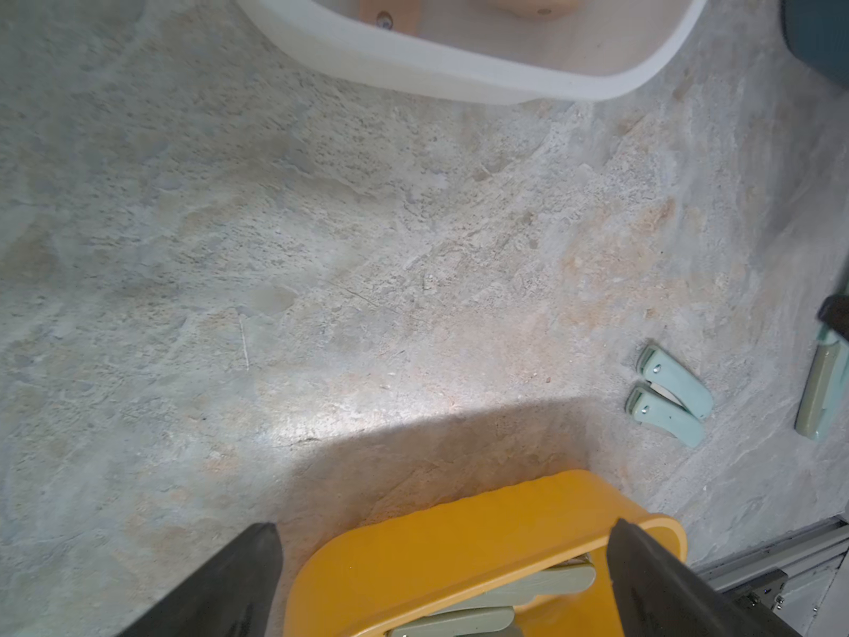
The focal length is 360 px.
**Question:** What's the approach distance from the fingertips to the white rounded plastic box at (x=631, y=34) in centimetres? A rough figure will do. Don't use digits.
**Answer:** Ten centimetres.

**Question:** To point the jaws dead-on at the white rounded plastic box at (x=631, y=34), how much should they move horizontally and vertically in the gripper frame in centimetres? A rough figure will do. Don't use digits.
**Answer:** Seven centimetres right; twelve centimetres up.

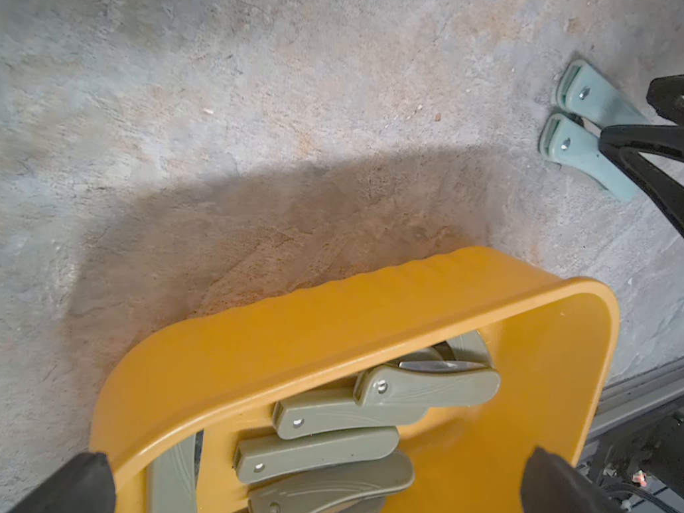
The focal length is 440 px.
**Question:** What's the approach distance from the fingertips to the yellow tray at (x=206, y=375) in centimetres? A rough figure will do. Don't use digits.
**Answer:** Four centimetres.

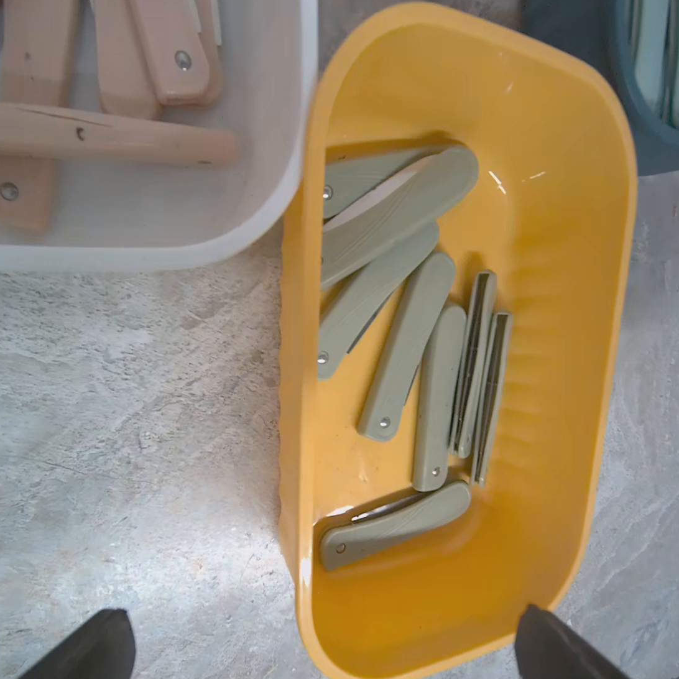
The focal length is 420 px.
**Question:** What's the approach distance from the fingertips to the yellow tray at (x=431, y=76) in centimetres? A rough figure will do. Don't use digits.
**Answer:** Fourteen centimetres.

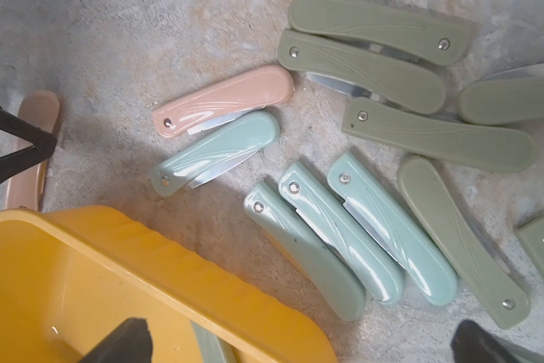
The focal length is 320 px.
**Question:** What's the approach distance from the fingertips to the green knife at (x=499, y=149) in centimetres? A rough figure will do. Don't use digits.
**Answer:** Nine centimetres.

